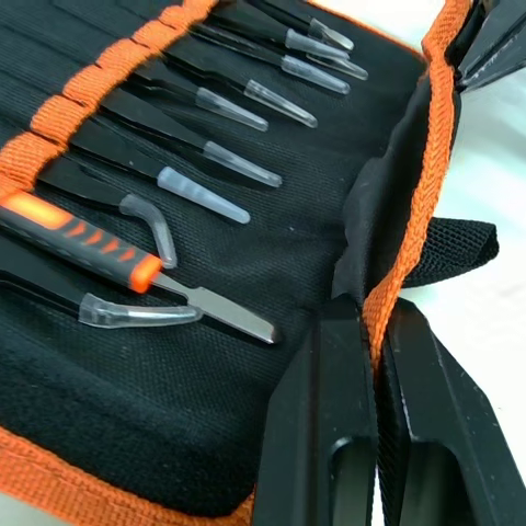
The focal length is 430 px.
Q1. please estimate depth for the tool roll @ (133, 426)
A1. 8.2 centimeters from the camera.

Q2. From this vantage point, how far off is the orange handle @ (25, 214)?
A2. 9.9 centimeters or so.

